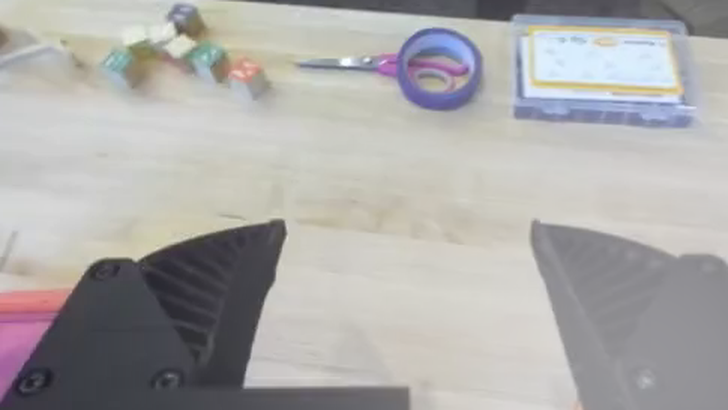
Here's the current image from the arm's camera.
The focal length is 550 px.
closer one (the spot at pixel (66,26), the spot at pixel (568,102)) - The spot at pixel (568,102)
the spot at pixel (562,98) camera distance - 56 cm
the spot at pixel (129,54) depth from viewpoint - 66 cm
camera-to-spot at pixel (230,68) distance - 67 cm
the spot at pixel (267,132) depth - 62 cm
